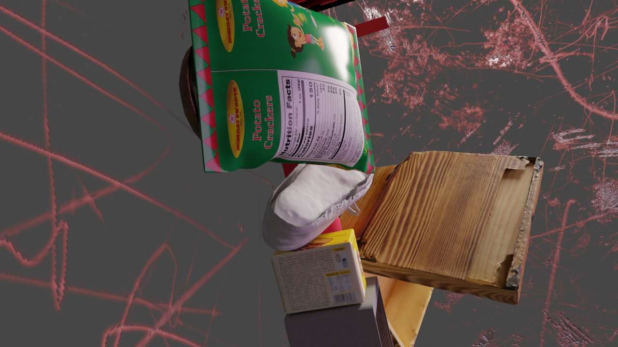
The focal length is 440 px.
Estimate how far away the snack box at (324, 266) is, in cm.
58.0
